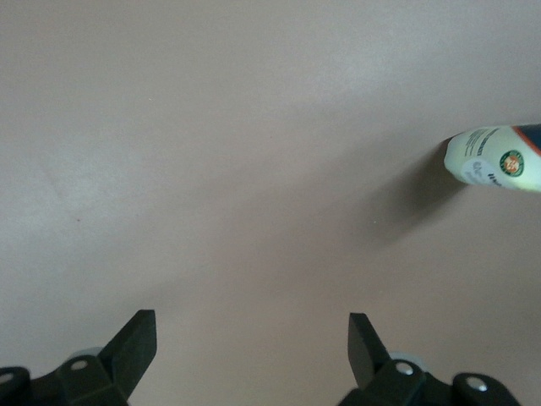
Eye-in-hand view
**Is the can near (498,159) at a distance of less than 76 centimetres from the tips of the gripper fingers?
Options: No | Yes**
Yes

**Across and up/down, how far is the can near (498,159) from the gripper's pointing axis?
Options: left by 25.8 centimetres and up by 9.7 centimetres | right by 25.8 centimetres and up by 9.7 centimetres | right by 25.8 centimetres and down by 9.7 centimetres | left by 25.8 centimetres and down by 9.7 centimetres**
right by 25.8 centimetres and up by 9.7 centimetres

